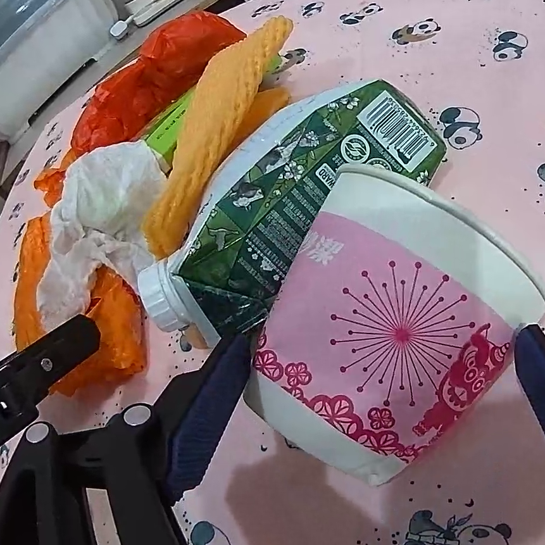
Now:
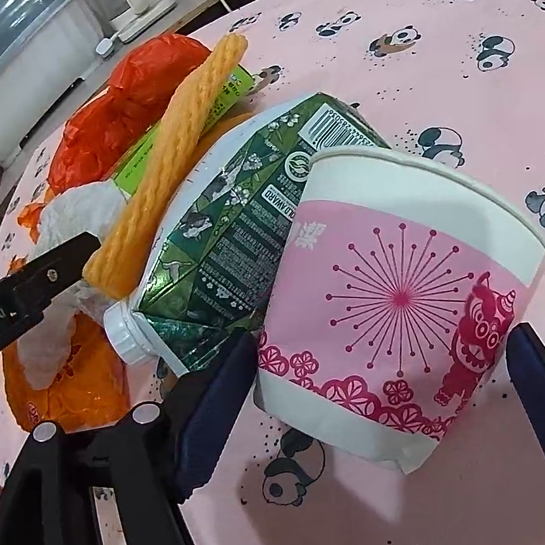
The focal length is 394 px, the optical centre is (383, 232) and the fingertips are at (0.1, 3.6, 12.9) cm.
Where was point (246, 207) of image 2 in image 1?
[299, 183]
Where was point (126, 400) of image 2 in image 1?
[144, 351]
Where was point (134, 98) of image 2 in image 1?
[164, 69]
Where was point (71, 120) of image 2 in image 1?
[102, 84]
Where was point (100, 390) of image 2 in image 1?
[118, 340]
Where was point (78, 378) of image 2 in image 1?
[96, 327]
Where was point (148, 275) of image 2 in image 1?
[192, 239]
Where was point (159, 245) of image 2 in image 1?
[206, 211]
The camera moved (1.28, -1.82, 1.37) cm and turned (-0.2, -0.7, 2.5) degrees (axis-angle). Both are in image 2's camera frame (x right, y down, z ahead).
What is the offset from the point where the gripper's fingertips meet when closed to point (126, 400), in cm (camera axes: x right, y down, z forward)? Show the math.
Match in image 1: (144, 351)
Lens distortion: too large to triangulate
Estimated depth ≈ 14.9 cm
Right of the camera ≈ -12.6 cm
Down from the camera ≈ 8.2 cm
Offset = (right, down, depth) - fingertips = (-12.6, 8.2, 14.9) - (0.1, 3.6, 12.9) = (-12.7, 4.6, 2.0) cm
Is that point where the fingertips would close? no
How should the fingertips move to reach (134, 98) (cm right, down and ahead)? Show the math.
Match in image 1: (164, 69)
Lens distortion: too large to triangulate
Estimated depth ≈ 22.1 cm
Right of the camera ≈ -17.2 cm
Down from the camera ≈ -9.3 cm
Offset = (right, down, depth) - fingertips = (-17.2, -9.3, 22.1) - (0.1, 3.6, 12.9) = (-17.3, -12.9, 9.2) cm
Is that point where the fingertips would close? no
